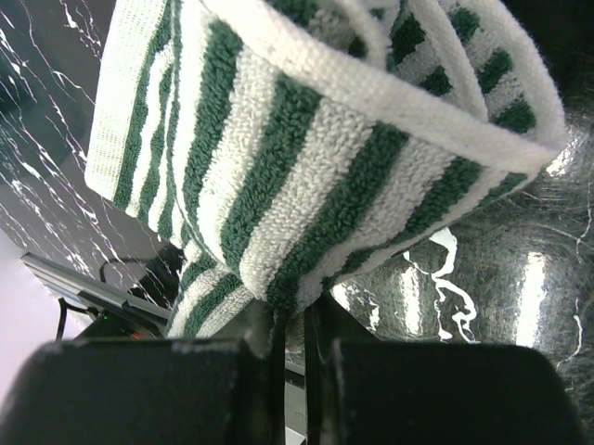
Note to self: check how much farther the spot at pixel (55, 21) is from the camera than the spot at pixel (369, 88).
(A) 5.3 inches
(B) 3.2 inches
(A)
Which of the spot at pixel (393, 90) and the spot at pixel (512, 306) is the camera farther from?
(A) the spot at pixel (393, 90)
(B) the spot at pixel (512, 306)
(B)
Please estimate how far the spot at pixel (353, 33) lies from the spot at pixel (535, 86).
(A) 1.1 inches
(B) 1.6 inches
(B)
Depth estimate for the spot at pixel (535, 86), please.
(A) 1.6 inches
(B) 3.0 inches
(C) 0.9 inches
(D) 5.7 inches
(B)
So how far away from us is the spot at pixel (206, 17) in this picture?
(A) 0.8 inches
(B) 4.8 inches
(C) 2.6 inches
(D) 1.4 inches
(C)
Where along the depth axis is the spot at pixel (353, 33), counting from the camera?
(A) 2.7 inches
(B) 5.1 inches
(A)
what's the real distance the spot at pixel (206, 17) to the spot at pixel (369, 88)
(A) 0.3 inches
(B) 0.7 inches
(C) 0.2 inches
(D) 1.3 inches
(D)
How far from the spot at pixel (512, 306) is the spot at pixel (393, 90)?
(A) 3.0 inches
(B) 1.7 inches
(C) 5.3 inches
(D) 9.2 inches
(C)
